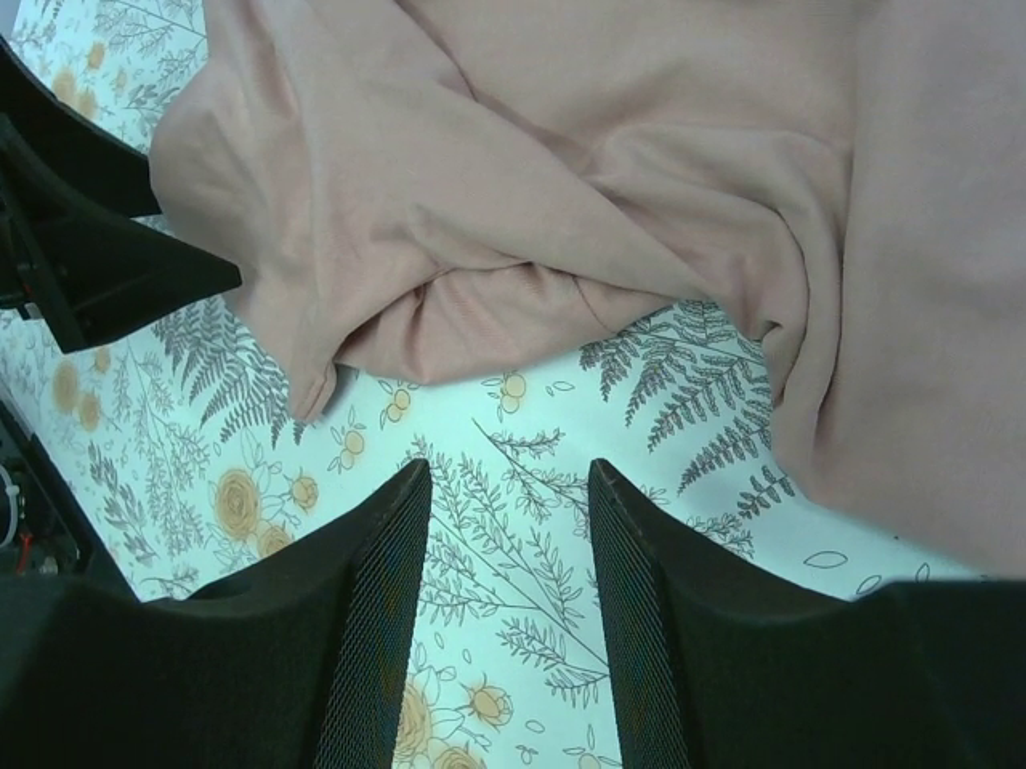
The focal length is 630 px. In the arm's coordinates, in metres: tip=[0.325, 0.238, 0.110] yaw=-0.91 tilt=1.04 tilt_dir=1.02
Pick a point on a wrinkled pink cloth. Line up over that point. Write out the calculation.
Wrinkled pink cloth: pixel (446, 188)
Where the gripper would land: (645, 459)
Error right in the image ≈ -0.061 m
Error up in the image ≈ 0.102 m
Image right, in the arm's axes = (cos(yaw), sin(yaw)) = (cos(-0.91), sin(-0.91)) = (0.614, -0.790)
Image up, in the arm's axes = (-sin(yaw), cos(yaw)) = (0.790, 0.614)
Move = error right × image right + error up × image up = -0.061 × (0.614, -0.790) + 0.102 × (0.790, 0.614) = (0.043, 0.111) m
Goal = tip + move = (0.325, 0.238) + (0.043, 0.111) = (0.368, 0.349) m
Length of the move = √(0.043² + 0.111²) = 0.119 m
Lined up before the move (within 0.02 m)? 0.119 ≥ 0.02, so no
